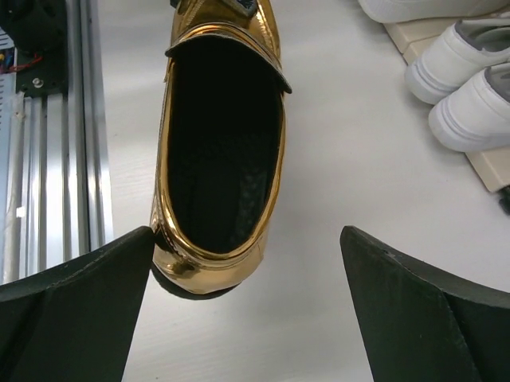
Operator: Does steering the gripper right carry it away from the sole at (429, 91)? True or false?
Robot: False.
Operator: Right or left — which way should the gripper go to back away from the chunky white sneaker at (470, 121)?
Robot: left
